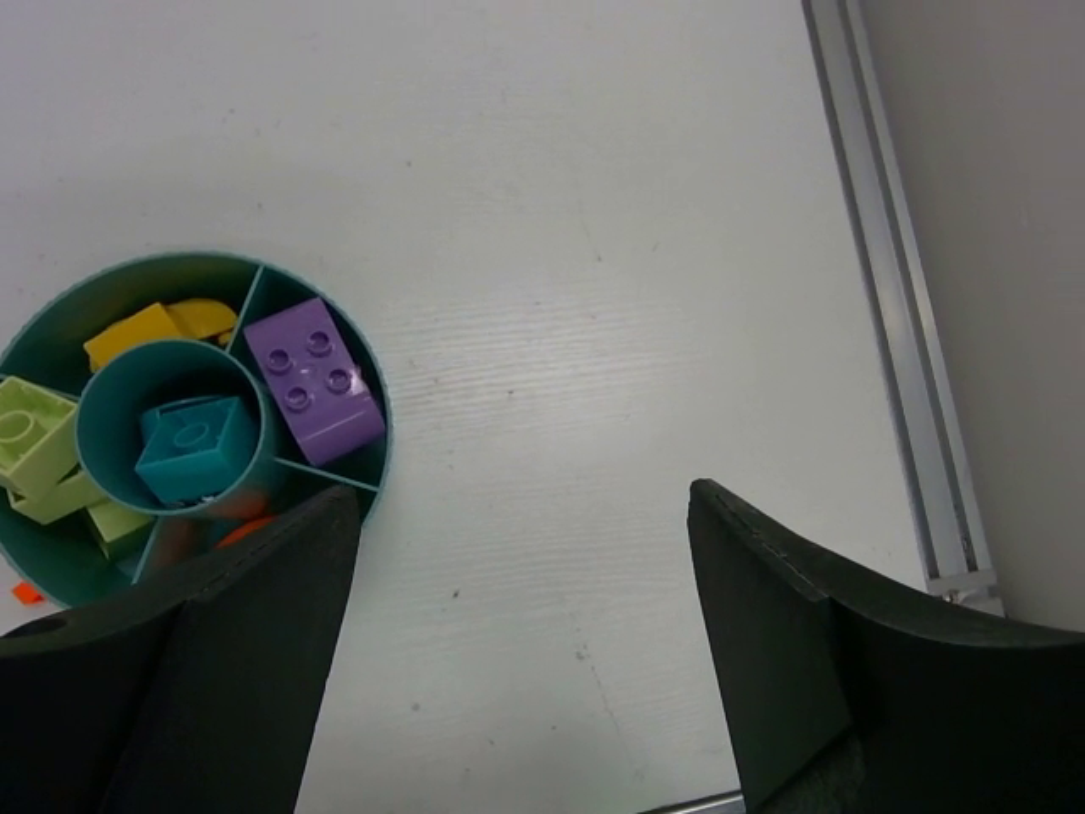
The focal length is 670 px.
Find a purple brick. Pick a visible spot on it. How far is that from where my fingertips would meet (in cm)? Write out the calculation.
Where the fingertips would meet: at (522, 499), depth ≈ 14.9 cm
Purple brick: at (333, 416), depth ≈ 25.2 cm
Ahead = object depth - fingertip depth = 25.2 - 14.9 = 10.3 cm
Right of the fingertips ≈ -7.5 cm
Down from the fingertips ≈ -1.8 cm
Total distance = √(ahead² + right² + down²) = √(10.3² + (-7.5)² + (-1.8)²) = 12.9 cm
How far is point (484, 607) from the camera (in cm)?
35.4
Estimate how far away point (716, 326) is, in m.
0.410
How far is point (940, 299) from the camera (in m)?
0.471
